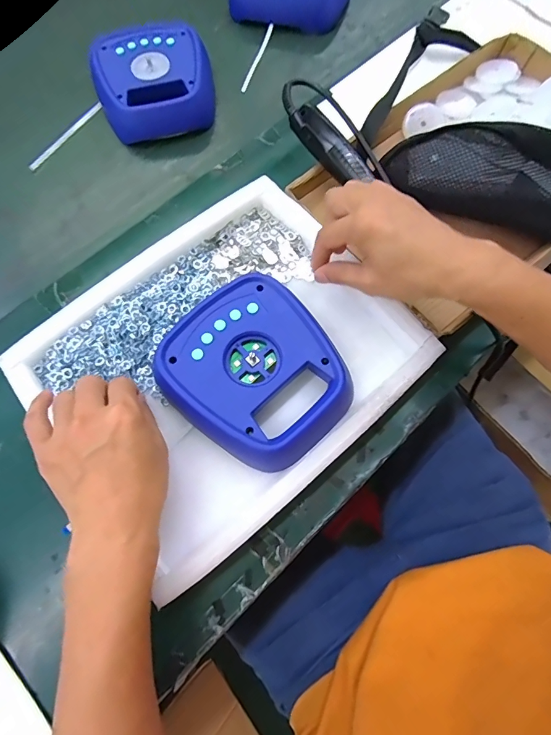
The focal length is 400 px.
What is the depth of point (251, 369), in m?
0.37
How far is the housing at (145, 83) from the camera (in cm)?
55.3
